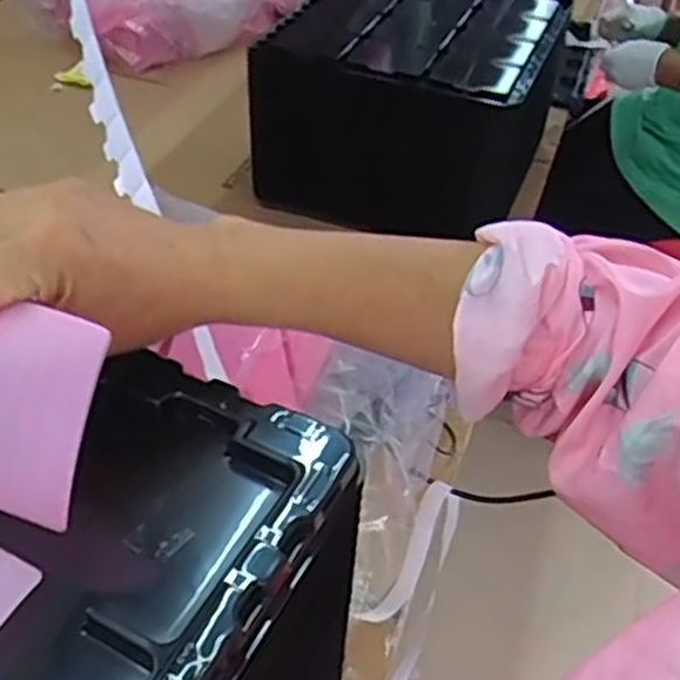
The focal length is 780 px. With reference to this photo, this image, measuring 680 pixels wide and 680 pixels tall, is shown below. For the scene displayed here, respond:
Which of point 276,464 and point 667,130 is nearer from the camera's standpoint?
point 276,464

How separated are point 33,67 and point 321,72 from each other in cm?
67.7

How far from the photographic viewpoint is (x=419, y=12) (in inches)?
46.69

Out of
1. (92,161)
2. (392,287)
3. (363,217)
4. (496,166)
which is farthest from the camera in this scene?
(92,161)

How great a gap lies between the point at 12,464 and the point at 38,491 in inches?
0.56

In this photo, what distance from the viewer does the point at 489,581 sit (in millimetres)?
1450

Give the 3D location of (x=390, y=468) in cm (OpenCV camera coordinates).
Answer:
(4.7, 11.9, 73.1)

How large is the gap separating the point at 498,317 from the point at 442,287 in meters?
0.03

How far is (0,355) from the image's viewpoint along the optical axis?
271 mm

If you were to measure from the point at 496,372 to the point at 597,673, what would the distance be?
0.12 metres

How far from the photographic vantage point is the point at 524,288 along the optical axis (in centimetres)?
32.0

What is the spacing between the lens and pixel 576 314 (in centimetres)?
32.8

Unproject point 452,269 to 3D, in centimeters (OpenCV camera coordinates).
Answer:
(4.8, -3.0, 33.0)

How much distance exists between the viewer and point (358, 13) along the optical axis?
1105mm

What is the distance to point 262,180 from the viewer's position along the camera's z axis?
44.05 inches

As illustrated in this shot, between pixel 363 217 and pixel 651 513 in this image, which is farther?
pixel 363 217

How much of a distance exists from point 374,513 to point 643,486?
422 millimetres

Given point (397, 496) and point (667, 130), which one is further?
point (667, 130)

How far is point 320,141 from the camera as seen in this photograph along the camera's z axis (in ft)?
3.43

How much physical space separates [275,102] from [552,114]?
0.49m

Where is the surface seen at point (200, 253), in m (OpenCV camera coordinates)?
(-0.055, -0.034, 0.303)

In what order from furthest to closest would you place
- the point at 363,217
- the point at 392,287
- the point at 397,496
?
1. the point at 363,217
2. the point at 397,496
3. the point at 392,287

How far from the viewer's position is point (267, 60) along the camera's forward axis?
967 millimetres
